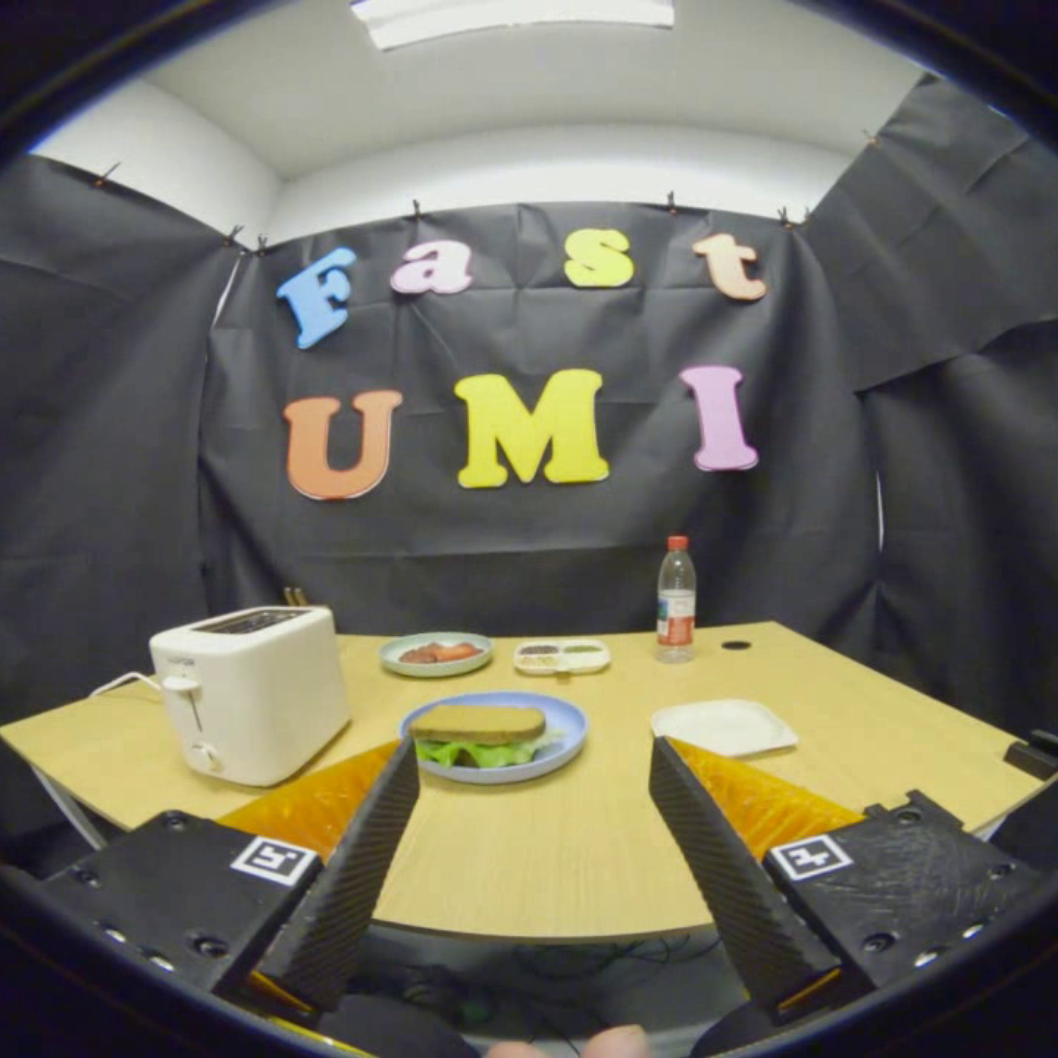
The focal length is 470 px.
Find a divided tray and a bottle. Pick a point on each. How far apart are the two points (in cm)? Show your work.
Divided tray: pixel (560, 654), depth ≈ 78.3 cm
Bottle: pixel (676, 600), depth ≈ 72.6 cm
Offset in the image plane ≈ 21.5 cm
Depth offset = 78.3 - 72.6 = 5.7 cm
Distance = √(offset in the image plane² + depth offset²) = √(21.5² + 5.7²) = 22.2 cm
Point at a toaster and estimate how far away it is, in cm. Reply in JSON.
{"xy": [253, 694], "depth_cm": 32.7}
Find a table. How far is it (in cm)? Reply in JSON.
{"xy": [551, 858], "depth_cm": 25.6}
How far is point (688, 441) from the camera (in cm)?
106.8
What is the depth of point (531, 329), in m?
1.086
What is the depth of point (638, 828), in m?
0.293
